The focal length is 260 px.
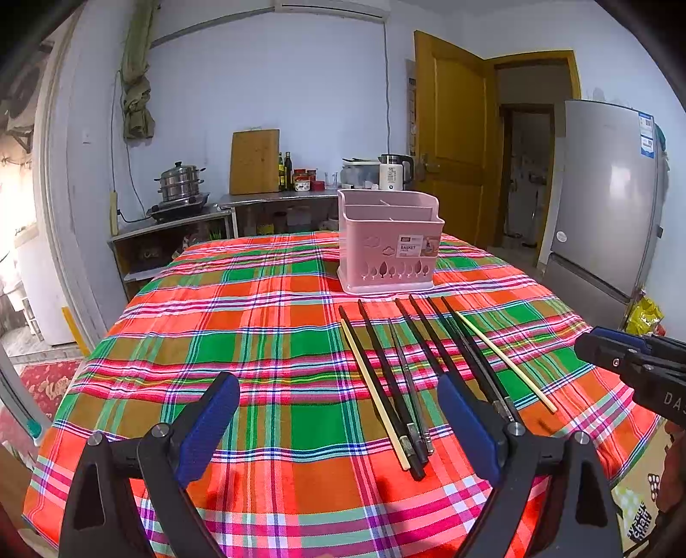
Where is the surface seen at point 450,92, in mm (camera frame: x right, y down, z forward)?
(771, -1447, 1289)

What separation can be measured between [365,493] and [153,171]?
1990 millimetres

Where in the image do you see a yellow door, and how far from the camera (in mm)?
(454,142), 1484 mm

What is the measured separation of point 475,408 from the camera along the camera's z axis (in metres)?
0.077

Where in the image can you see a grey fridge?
[600, 201]

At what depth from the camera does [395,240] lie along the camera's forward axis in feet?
1.168

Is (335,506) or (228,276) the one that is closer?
(335,506)

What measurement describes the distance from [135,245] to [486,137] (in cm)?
256.2

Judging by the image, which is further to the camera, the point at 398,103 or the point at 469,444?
the point at 398,103

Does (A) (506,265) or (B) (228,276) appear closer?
(B) (228,276)

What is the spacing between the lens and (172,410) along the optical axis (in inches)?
7.30

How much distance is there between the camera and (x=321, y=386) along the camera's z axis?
0.757 ft

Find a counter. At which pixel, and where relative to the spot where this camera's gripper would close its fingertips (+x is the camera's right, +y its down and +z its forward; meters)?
(279, 198), offset (-0.317, -0.566, 1.146)

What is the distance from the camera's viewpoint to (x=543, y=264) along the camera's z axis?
7.970 ft

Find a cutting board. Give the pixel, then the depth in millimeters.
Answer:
(254, 162), 1483 millimeters

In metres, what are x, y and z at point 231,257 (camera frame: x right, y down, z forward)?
(-0.223, -0.087, 0.502)

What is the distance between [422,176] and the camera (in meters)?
1.552

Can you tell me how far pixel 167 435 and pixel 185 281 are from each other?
1.405ft

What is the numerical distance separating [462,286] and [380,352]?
225mm

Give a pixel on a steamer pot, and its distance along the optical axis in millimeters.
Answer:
(180,180), 1155 millimeters

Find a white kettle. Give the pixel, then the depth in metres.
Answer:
[392,171], 1.386 metres

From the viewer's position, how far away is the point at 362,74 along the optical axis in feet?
4.573

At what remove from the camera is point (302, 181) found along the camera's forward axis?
1.571m
